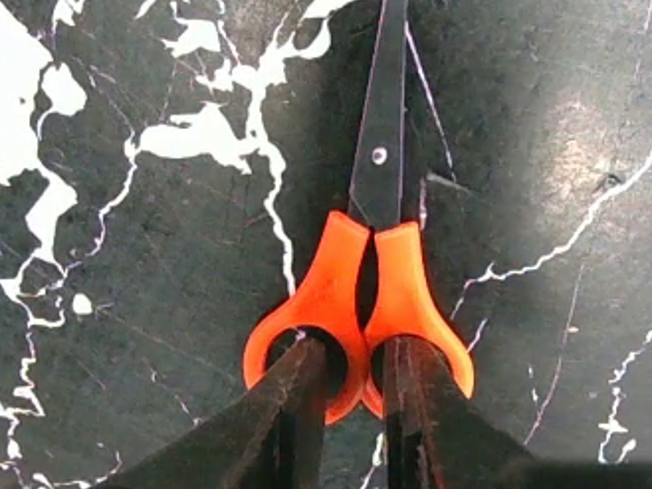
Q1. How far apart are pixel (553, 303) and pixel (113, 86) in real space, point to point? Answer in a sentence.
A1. Pixel (113, 86) lies at a distance from pixel (553, 303) of about 8.5 centimetres.

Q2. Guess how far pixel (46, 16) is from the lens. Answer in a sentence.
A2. Measured from the camera, pixel (46, 16) is 12.8 centimetres away.

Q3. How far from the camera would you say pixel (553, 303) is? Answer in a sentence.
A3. Pixel (553, 303) sits 13.9 centimetres from the camera.

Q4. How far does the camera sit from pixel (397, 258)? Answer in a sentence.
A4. Along the camera's viewing axis, pixel (397, 258) is 13.5 centimetres out.

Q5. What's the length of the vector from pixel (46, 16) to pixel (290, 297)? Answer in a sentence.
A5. distance from pixel (46, 16) to pixel (290, 297) is roughly 6.1 centimetres

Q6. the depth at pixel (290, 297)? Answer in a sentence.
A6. Pixel (290, 297) lies at roughly 14.2 centimetres from the camera.

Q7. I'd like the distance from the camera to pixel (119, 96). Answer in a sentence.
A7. The scene depth at pixel (119, 96) is 13.3 centimetres.

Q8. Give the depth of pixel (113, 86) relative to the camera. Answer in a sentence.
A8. Relative to the camera, pixel (113, 86) sits at a depth of 13.2 centimetres.

